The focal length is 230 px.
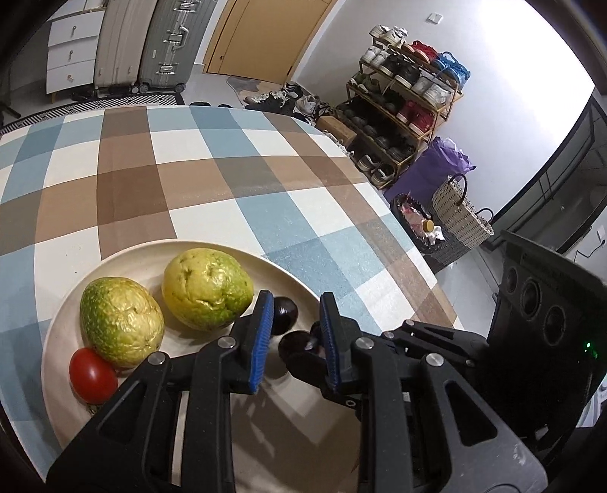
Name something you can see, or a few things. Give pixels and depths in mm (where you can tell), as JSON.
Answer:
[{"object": "plate", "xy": [68, 306]}, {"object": "shoe rack", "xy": [402, 99], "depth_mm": 1207}]

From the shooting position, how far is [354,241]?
263mm

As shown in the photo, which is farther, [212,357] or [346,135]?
[346,135]

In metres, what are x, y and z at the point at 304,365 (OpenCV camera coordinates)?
(0.004, 0.065, 0.107)

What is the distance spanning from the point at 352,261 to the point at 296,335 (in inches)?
5.25

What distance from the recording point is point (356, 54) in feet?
4.941

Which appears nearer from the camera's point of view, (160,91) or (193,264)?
(193,264)

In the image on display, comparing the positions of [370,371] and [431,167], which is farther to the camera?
[431,167]

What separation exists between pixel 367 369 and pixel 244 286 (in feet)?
0.257

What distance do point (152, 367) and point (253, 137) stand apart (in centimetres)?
30.5

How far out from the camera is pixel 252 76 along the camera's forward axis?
71.94 inches

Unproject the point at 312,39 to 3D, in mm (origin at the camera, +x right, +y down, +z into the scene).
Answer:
(150, -1950, 1680)

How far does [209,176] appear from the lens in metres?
0.220

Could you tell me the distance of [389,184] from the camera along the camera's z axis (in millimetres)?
1427

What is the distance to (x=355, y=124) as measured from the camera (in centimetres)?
140.4

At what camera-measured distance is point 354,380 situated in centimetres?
6.7

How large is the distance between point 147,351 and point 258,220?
15.2 centimetres

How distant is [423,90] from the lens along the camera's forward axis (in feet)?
3.319
